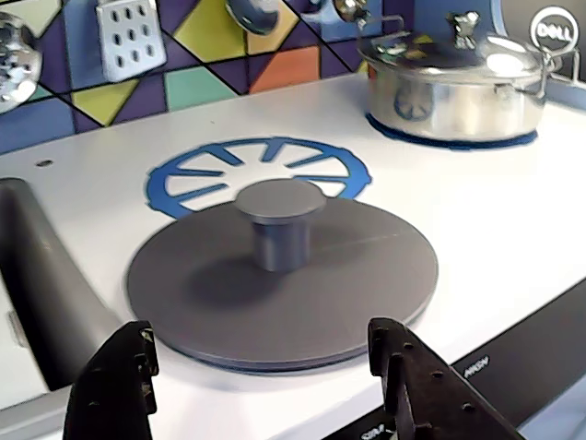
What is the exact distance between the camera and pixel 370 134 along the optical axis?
30.8 cm

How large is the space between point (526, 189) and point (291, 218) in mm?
122

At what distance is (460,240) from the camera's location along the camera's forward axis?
0.205 metres

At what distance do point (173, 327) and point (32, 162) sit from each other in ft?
0.586

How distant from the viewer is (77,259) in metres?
0.207

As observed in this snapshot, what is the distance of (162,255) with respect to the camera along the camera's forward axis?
0.193 metres

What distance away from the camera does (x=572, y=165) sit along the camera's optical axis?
263 mm

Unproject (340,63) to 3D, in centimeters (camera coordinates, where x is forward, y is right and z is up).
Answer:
(41.8, 3.3, 10.9)

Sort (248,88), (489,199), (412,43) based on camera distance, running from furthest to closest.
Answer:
(248,88), (412,43), (489,199)

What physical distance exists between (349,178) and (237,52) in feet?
0.505

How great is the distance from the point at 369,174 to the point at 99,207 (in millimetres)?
114

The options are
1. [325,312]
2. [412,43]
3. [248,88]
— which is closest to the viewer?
[325,312]

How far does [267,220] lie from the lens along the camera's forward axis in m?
0.166

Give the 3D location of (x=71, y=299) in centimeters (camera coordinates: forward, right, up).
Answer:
(18.2, -6.8, -2.4)

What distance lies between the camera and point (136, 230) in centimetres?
22.3

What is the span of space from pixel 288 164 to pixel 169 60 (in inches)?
4.79

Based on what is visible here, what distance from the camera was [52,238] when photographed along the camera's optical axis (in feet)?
0.719

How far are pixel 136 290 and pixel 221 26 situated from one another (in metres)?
0.228

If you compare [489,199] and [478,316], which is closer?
[478,316]

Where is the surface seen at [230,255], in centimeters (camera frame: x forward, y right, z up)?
(19.0, -1.9, -1.1)

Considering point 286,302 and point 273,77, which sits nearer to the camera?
point 286,302

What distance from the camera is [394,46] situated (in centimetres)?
30.9
